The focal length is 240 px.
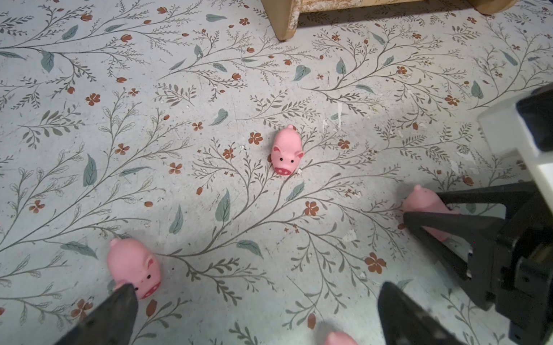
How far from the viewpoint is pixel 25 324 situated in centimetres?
18.1

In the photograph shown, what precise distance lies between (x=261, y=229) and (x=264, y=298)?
0.179ft

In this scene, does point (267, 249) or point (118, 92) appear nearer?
point (267, 249)

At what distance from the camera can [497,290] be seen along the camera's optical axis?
18.0 cm

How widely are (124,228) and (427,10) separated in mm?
560

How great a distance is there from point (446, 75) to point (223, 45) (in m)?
0.329

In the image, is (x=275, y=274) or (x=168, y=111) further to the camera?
(x=168, y=111)

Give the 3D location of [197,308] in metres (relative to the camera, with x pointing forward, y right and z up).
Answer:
(0.205, -0.066, -0.105)

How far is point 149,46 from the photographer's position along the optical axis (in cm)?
31.5

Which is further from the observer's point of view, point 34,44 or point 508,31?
point 508,31

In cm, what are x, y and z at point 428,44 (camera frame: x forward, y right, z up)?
(39.6, 24.0, 19.1)

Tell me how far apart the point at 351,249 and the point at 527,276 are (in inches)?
4.58

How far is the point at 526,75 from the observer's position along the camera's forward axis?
0.394 meters

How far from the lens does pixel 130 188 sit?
9.24 inches

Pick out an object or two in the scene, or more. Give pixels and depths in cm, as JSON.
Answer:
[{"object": "floral-print mat", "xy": [23, 129], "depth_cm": 24.1}]

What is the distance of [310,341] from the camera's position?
209 millimetres

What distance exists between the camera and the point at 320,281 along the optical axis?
22.9cm

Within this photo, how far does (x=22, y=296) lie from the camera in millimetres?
187
